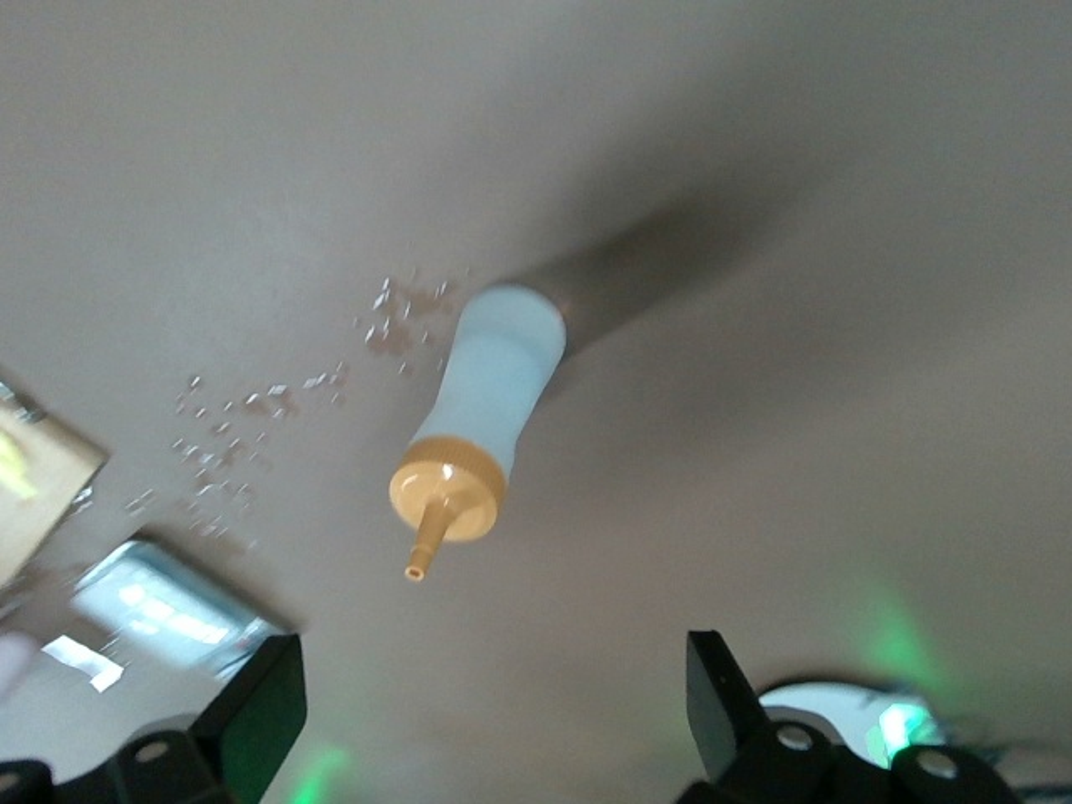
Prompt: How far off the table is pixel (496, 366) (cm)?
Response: about 7.6 cm

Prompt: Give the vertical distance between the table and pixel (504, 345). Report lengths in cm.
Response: about 5.7 cm

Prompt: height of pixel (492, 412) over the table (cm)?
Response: about 11.0 cm

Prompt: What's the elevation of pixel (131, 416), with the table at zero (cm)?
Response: about 0.0 cm

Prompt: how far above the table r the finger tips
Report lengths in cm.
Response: about 26.9 cm

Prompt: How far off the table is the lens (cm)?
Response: about 35.9 cm

